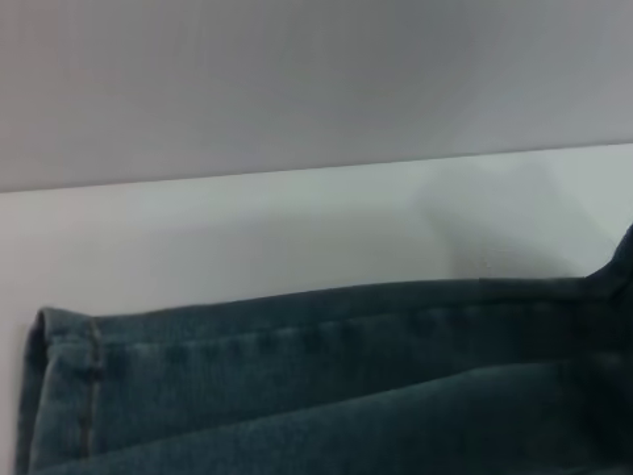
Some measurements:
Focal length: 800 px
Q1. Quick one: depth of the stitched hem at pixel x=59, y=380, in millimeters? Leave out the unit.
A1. 258

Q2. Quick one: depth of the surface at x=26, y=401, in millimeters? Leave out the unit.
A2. 260

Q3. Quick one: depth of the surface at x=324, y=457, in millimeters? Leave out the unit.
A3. 255

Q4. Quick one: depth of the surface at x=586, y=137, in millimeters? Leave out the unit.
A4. 483

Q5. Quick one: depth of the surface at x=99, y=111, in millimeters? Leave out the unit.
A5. 333

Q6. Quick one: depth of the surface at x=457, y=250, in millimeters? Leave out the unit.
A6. 377

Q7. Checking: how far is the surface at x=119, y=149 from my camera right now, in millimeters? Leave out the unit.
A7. 352

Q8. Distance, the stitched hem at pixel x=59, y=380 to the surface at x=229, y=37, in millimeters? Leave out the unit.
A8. 155

